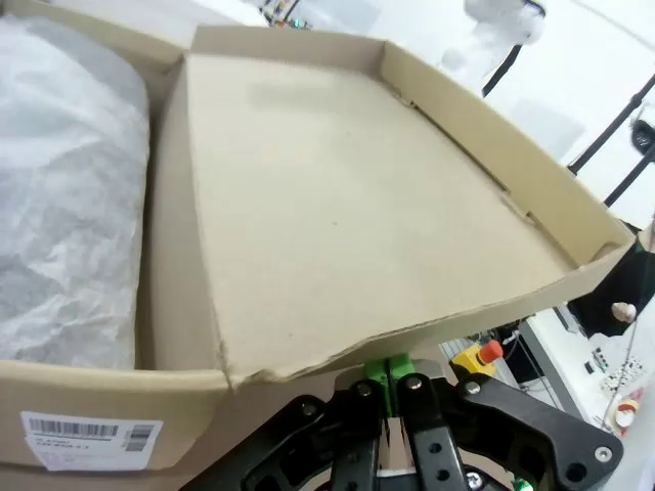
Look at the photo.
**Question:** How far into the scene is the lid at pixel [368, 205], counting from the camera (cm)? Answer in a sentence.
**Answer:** The camera sees the lid at pixel [368, 205] at a depth of 20.4 cm.

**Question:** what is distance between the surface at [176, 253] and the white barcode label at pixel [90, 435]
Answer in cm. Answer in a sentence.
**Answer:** The vector from the surface at [176, 253] to the white barcode label at pixel [90, 435] has a length of 9.2 cm.

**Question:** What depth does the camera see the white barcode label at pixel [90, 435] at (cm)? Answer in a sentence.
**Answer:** The white barcode label at pixel [90, 435] sits 9.8 cm from the camera.

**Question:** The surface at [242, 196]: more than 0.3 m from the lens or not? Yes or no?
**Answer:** No

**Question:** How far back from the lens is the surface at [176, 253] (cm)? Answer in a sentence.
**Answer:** From the lens, the surface at [176, 253] is about 16.3 cm away.

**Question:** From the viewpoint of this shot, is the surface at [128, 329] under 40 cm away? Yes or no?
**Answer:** Yes

